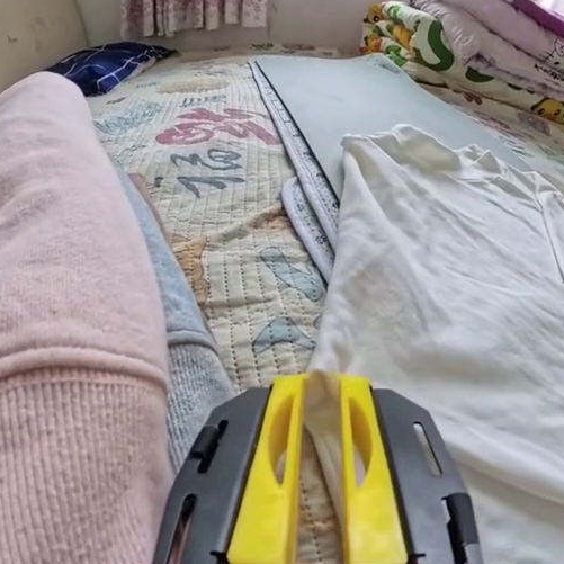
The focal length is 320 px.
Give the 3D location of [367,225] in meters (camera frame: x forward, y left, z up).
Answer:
(0.323, -0.086, 0.060)

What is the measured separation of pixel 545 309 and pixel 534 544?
8.66 inches

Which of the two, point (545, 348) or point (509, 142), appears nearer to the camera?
point (545, 348)

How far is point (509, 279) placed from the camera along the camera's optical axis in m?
0.285

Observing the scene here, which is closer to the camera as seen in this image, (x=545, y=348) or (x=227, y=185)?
(x=545, y=348)

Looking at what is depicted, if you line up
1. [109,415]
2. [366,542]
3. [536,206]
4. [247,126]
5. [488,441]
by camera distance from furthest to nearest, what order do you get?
[247,126]
[536,206]
[488,441]
[109,415]
[366,542]

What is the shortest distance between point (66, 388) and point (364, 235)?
286mm

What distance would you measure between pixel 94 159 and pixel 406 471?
0.215 meters

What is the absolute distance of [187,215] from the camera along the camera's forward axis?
0.373 meters

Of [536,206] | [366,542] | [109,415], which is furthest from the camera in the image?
[536,206]

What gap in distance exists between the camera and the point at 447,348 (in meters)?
0.224

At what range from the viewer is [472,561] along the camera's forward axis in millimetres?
42

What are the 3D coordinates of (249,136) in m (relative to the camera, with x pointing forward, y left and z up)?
(0.516, 0.057, 0.243)

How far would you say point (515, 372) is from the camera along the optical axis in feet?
0.677

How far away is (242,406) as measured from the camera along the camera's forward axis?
9.6 cm

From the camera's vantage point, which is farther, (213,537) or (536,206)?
(536,206)

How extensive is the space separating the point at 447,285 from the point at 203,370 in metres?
0.233

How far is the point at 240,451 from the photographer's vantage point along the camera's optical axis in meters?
0.078

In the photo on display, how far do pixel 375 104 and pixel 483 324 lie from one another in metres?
0.624

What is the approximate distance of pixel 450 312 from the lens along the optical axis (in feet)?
0.817

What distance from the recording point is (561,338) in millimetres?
219

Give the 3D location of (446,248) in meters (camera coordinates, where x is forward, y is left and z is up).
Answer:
(0.309, -0.170, 0.043)
